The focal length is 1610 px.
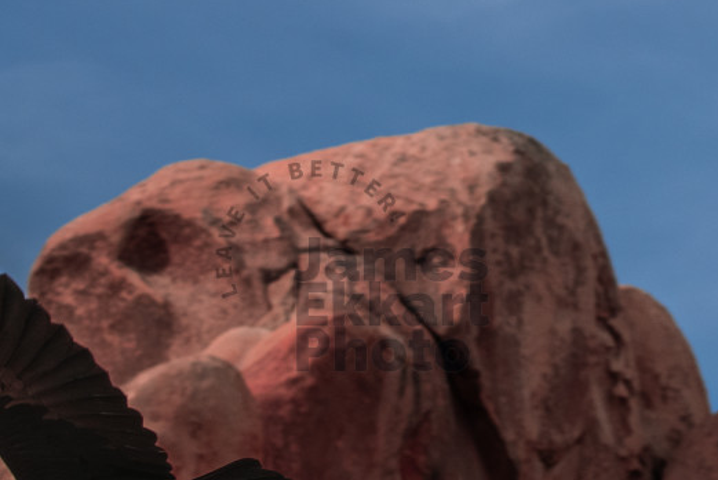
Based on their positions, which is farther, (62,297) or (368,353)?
(62,297)

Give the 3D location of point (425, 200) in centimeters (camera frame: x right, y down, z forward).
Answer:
(76, -45, 1850)

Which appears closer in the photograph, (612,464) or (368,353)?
(368,353)

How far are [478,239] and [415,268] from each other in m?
0.80

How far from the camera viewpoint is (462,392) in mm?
18135

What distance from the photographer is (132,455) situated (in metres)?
4.97

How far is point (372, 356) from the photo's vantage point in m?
15.9

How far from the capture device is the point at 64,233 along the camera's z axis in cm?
1987

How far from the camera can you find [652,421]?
20.7 m

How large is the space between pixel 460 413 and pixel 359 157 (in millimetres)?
3358

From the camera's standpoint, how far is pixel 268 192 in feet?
63.8

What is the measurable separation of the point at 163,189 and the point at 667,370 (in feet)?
23.0

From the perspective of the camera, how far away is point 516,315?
18.6 meters

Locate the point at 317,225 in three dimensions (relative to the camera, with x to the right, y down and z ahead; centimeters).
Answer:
(-49, -17, 1896)

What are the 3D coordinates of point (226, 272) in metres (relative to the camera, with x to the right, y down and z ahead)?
(-1.56, 0.38, 19.04)

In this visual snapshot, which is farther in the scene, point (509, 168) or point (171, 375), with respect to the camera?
point (509, 168)

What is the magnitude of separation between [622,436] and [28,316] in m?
15.6

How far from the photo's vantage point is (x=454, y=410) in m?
18.1

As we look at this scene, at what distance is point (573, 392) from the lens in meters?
19.0

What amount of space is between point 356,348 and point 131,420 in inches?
430

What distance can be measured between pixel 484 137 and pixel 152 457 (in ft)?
48.6
